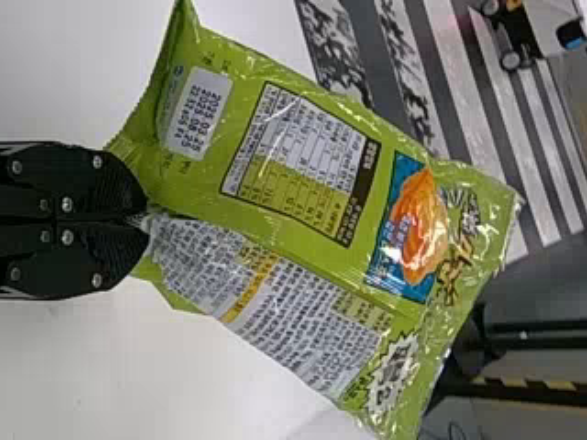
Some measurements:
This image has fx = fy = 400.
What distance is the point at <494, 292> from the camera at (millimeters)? 2578
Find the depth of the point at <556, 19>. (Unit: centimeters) 352.1
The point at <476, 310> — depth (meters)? 2.341
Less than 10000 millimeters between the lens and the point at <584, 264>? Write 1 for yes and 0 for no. 1
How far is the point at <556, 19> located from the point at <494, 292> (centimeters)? 257.6
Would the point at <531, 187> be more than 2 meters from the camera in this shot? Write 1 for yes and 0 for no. 1
